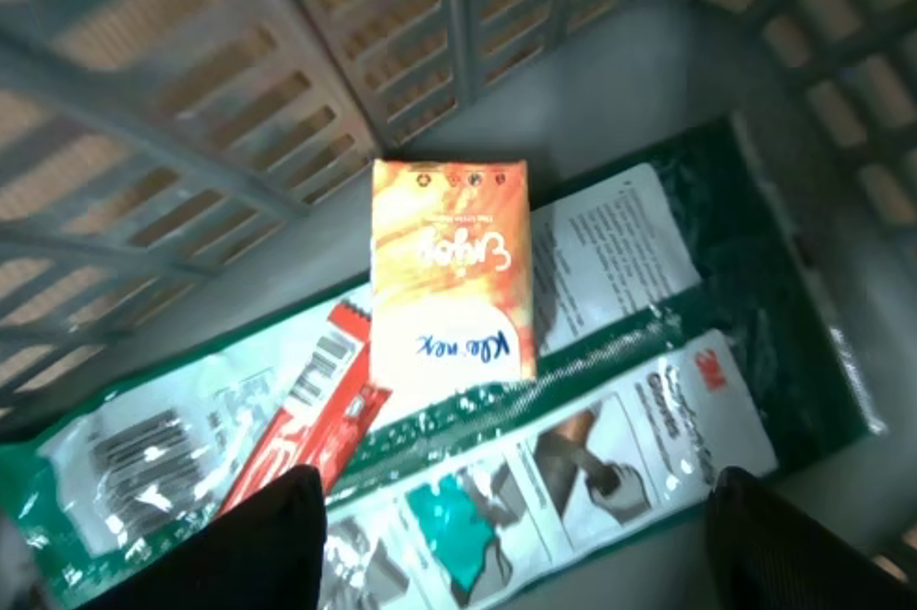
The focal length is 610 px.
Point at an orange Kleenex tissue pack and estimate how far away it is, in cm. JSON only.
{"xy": [451, 275], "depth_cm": 19.2}
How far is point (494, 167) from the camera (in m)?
0.202
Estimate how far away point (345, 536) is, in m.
0.217
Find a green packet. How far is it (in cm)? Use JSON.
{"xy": [667, 268], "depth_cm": 23.0}
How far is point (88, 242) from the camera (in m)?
0.137
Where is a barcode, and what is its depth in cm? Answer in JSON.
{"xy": [143, 459], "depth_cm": 21.2}
